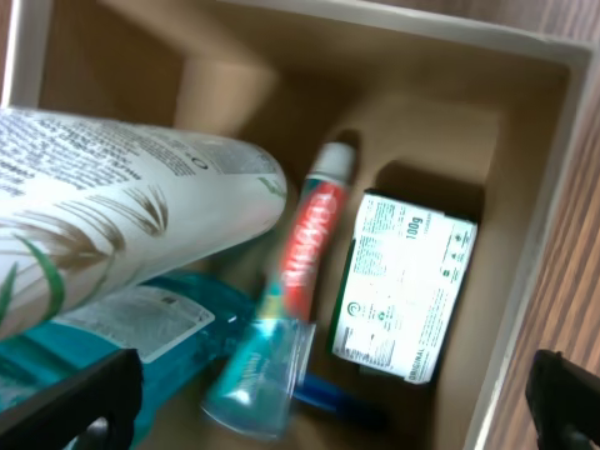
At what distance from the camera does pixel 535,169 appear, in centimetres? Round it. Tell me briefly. The camera is separated from pixel 535,169 by 12 cm.
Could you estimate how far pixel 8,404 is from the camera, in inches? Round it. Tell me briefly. In camera coordinates, pixel 8,404 has a depth of 5 in.
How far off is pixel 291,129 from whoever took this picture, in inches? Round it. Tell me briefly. The range from the camera to pixel 291,129 is 9 in.
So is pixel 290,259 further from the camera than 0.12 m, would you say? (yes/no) yes
